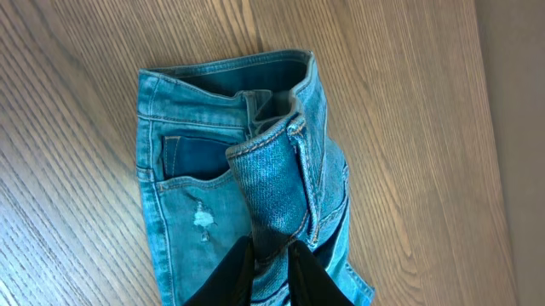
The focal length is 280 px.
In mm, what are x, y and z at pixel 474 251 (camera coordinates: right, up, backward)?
(365, -177, -496)

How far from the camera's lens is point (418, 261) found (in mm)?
429

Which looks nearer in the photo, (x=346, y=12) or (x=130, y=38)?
(x=130, y=38)

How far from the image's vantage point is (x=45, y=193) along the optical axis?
0.221 metres

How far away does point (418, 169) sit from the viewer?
40.9 centimetres

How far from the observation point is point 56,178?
0.731ft

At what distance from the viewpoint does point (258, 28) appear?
0.931 ft

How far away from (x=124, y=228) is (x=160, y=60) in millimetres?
155

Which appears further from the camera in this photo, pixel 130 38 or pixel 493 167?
pixel 493 167

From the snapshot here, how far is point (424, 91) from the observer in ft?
1.311

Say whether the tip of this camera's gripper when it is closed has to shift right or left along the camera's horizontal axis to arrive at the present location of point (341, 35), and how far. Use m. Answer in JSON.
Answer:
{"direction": "right", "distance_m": 0.083}

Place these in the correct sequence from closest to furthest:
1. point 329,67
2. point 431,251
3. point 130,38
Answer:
point 130,38 → point 329,67 → point 431,251

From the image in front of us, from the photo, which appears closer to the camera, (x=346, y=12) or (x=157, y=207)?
(x=157, y=207)

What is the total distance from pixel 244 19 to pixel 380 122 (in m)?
0.216

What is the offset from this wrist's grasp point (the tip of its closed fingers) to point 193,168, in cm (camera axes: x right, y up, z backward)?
(-7.4, 1.9, -16.6)

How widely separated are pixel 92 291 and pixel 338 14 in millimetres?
381

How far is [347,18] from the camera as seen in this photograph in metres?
0.330

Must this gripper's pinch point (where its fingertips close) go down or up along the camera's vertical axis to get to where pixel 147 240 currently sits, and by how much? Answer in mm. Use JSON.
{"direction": "down", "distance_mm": 47}

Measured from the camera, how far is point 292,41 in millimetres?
302

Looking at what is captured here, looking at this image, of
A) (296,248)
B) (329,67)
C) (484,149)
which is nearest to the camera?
(296,248)

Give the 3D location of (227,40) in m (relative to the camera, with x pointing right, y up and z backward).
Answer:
(-0.045, 0.112, -0.272)

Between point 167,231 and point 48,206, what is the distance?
0.096m

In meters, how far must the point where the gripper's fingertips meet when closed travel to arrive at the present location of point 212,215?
0.181

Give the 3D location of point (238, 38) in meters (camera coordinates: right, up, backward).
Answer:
(-0.035, 0.115, -0.276)

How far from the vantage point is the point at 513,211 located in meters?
0.519

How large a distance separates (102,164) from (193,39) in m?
0.139

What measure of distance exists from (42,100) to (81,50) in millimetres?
50
